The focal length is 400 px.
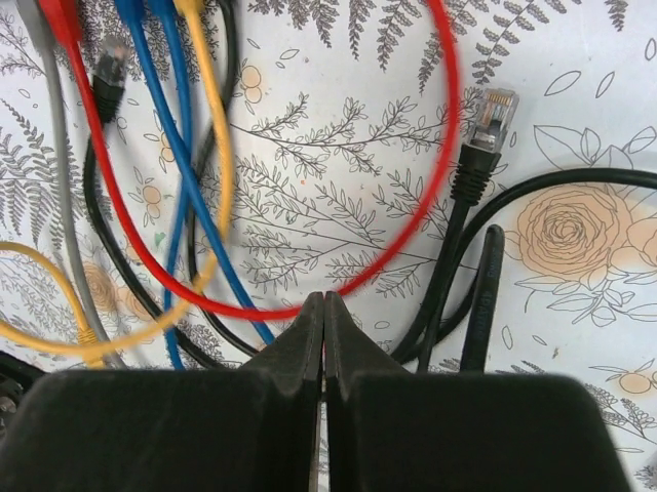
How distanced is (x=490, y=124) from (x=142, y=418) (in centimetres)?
16.0

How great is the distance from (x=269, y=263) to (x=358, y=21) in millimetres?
125

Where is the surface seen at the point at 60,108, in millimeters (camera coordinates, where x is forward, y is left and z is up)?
(231, 156, 83)

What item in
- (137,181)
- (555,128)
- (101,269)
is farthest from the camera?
(101,269)

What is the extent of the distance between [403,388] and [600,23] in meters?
0.159

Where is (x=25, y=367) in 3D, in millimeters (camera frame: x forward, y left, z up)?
(362, 276, -106)

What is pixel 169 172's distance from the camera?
0.221 m

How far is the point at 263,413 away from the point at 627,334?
0.190m

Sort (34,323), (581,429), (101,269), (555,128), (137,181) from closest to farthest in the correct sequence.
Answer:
(581,429) → (555,128) → (137,181) → (101,269) → (34,323)

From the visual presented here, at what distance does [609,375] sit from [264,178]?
18.4cm

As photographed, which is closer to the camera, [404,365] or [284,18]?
[284,18]

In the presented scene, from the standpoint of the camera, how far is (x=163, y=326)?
258 millimetres

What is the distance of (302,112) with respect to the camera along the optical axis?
0.599ft

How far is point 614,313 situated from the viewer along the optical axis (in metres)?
0.168

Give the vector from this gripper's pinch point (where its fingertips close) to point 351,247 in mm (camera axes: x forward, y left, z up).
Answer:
(50, -13, 21)

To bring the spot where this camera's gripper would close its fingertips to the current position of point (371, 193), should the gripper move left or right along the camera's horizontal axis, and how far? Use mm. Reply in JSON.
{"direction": "right", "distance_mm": 21}

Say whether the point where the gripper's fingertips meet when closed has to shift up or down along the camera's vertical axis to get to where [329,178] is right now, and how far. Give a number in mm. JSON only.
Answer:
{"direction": "up", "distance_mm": 53}

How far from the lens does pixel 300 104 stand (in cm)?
18.2

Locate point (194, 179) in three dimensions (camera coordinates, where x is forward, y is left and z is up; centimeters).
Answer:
(20.7, 6.9, 3.6)

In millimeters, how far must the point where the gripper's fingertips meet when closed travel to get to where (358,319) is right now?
69

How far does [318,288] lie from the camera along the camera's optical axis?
0.216m

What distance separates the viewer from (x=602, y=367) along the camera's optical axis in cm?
17.8

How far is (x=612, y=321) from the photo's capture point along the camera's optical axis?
169 mm

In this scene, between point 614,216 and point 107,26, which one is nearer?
point 614,216

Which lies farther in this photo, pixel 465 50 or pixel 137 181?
pixel 137 181

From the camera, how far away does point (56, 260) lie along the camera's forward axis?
28.7 centimetres
